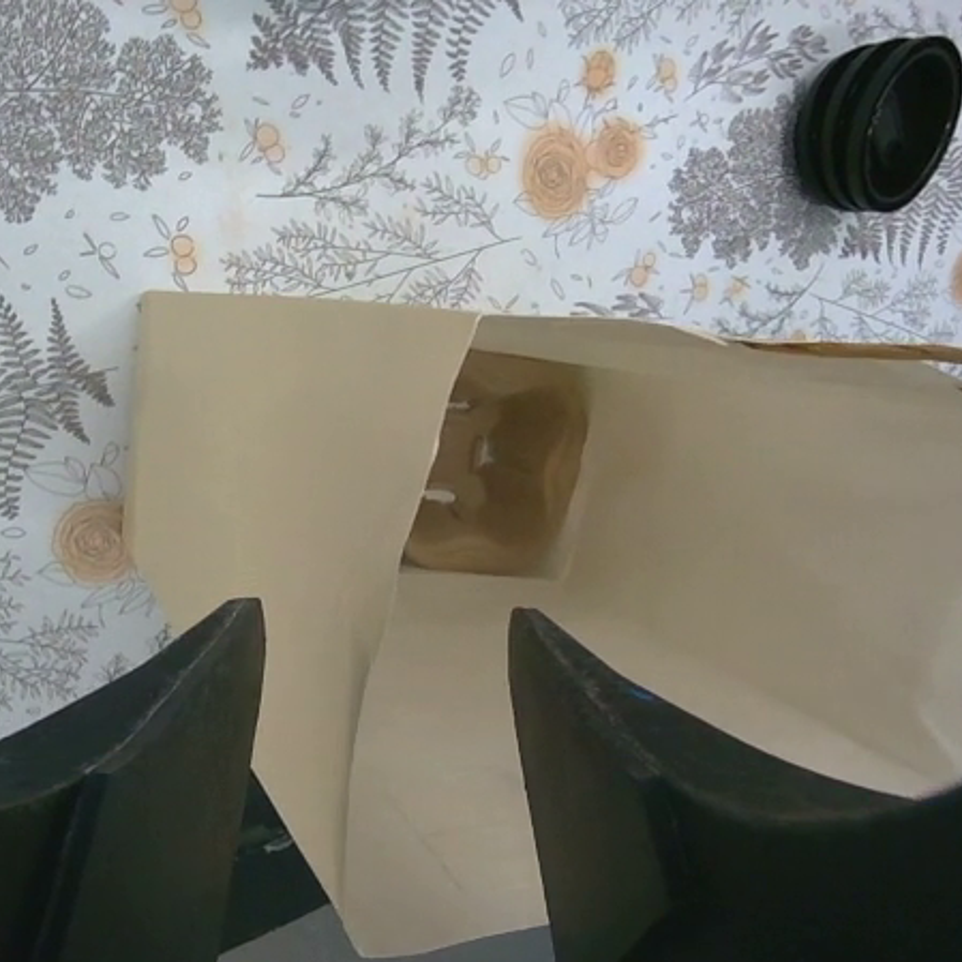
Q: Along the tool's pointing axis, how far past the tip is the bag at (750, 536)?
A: 0.126 metres
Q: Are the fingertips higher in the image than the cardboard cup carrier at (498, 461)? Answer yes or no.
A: no
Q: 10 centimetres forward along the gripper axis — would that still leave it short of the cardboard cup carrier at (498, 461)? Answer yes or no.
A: yes
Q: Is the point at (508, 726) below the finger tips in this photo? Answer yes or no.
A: yes
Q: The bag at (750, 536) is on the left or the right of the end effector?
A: right
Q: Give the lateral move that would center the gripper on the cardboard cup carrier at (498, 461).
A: 0.056 metres to the right
